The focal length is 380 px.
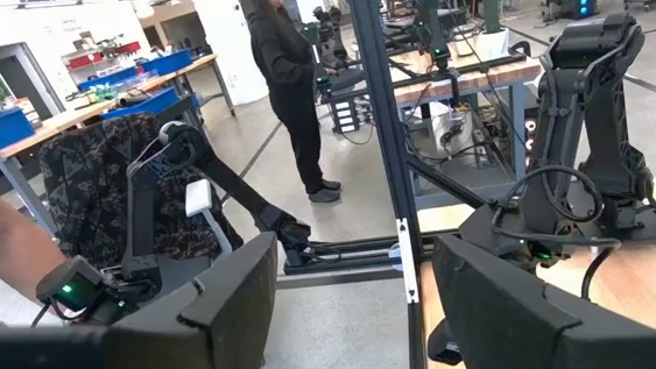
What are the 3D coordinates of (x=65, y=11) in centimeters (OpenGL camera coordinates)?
(-321.1, 212.5, -457.1)

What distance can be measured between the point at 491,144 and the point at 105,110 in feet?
9.750

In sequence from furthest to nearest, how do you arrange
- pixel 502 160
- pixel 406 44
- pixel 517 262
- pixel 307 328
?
pixel 406 44 → pixel 502 160 → pixel 307 328 → pixel 517 262

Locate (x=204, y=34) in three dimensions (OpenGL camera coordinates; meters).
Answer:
(-1.738, 2.114, -5.293)

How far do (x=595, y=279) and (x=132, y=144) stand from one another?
5.225 ft

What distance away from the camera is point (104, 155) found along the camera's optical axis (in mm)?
1523

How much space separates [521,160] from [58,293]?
1.998m

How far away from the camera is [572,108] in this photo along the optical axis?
43.4cm

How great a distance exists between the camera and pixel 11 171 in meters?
2.624

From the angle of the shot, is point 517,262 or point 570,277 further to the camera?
point 570,277

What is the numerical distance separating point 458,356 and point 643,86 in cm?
383.0

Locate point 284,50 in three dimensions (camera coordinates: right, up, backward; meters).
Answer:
(-0.251, 0.779, -2.198)

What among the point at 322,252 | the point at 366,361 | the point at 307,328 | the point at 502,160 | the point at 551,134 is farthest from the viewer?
the point at 502,160

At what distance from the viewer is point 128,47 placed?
5.020 meters

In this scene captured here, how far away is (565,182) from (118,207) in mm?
1638

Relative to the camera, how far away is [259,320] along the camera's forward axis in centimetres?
8.5

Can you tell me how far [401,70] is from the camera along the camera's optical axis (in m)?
2.015

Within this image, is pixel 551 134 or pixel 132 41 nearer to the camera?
pixel 551 134

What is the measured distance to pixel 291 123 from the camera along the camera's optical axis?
249.6cm

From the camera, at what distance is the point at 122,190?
1.577m

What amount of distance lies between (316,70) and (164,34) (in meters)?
3.922

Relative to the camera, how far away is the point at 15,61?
4265mm
